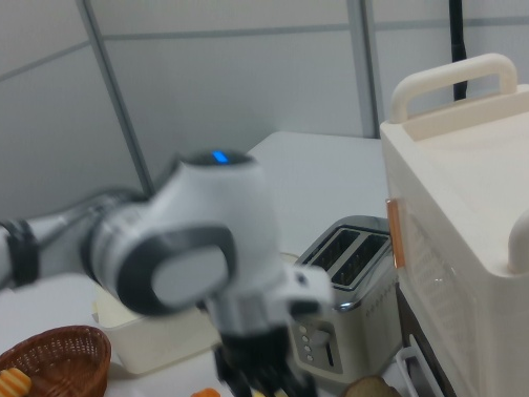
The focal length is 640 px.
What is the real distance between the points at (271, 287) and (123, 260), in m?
0.16
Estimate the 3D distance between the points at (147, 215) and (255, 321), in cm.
15.8
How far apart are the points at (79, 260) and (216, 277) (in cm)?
14.5
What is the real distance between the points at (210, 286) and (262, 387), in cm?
17.3
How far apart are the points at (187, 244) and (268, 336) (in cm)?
15.8
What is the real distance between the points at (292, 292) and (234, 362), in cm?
10.6
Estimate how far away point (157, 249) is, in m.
0.53
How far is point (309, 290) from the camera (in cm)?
62.7
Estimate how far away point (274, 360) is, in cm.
66.4
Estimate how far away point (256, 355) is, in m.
0.65
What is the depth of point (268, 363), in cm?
66.2
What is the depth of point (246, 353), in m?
0.65
